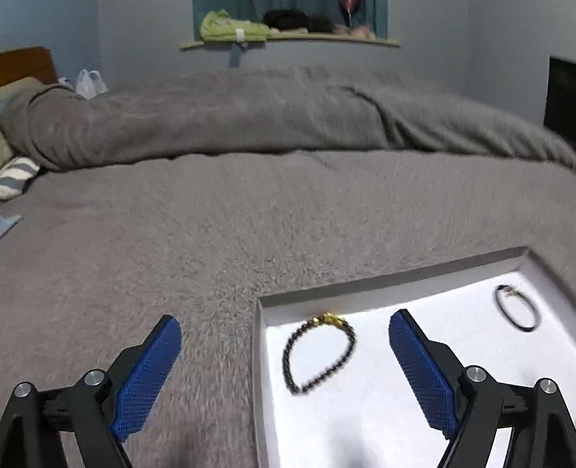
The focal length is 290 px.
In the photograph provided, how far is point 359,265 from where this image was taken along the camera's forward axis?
0.953 ft

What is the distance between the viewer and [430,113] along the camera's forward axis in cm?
57.2

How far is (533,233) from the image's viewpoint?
31.2 centimetres

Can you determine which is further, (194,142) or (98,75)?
(98,75)

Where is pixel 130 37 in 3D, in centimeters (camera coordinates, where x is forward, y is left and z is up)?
(151.0, 113.5, 143.4)

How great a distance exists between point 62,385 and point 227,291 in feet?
0.61

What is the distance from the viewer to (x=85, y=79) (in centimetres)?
130.4

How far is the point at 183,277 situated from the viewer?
0.932 feet

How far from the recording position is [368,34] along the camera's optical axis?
5.892 ft

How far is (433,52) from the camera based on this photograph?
1.77 metres

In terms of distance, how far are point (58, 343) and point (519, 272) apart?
490 millimetres

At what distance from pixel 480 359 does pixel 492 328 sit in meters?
0.04

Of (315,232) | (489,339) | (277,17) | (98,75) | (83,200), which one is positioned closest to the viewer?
(489,339)

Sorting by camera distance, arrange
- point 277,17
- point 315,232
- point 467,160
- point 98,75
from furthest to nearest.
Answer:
point 277,17
point 98,75
point 467,160
point 315,232

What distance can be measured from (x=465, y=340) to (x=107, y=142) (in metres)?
0.77

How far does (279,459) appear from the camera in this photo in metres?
0.14

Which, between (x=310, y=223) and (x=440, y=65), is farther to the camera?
(x=440, y=65)

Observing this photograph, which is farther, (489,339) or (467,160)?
(467,160)

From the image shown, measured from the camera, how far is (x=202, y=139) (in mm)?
577

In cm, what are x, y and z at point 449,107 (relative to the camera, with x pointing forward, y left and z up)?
(58.8, -40.2, 31.6)

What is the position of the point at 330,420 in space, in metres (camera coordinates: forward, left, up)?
(0.162, -0.028, -0.124)

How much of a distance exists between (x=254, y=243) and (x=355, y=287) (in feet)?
0.47

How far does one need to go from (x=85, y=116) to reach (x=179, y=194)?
0.55 metres
